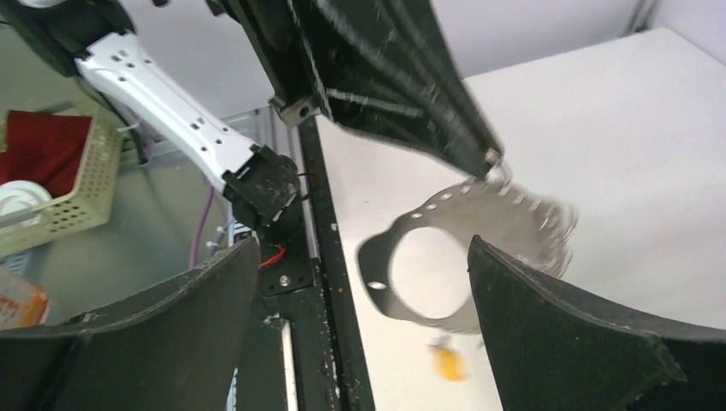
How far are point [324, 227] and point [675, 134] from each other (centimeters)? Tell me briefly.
My estimate is 55.2 centimeters.

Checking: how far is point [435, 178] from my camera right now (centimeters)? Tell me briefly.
It's about 57.2 centimeters away.

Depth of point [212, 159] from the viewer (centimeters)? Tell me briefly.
Close to 41.4 centimeters.

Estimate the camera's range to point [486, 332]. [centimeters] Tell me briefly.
Roughly 12.6 centimeters.

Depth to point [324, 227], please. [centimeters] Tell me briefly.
Looks like 55.0 centimeters.

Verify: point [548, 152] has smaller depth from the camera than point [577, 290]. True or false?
False

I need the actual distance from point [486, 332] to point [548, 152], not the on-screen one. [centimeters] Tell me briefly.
I'd say 52.1 centimeters.

